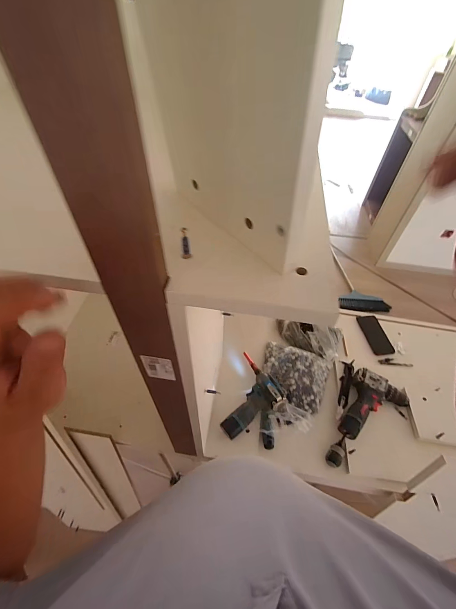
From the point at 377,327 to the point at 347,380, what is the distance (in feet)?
0.92

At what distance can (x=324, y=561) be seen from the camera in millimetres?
253

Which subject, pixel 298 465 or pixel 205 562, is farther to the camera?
pixel 298 465

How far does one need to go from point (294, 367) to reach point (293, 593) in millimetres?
681

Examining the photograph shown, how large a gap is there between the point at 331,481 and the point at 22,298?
818mm

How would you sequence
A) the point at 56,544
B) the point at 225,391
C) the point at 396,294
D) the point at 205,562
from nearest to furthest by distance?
the point at 205,562, the point at 225,391, the point at 56,544, the point at 396,294

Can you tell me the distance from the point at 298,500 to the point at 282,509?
0.119 feet

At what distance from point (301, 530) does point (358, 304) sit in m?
1.92

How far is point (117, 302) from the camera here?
0.949 feet

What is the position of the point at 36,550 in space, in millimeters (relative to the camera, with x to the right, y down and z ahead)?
(-724, 928, 1079)

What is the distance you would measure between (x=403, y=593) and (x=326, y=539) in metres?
0.07

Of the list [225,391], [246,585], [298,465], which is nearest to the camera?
[246,585]

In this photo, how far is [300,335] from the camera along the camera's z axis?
0.97 metres

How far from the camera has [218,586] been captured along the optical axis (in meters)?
0.23

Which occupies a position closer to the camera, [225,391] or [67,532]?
[225,391]

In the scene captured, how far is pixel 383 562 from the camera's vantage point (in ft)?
0.86

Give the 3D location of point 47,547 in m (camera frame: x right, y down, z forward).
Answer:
(-0.708, 0.952, 1.119)

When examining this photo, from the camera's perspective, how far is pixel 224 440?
31.03 inches

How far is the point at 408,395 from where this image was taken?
2.890 feet

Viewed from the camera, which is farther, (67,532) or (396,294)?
(396,294)

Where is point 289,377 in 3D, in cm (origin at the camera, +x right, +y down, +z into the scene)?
(18.6, 22.4, 87.2)

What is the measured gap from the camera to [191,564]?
0.852ft

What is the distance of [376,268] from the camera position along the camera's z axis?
2.43 meters
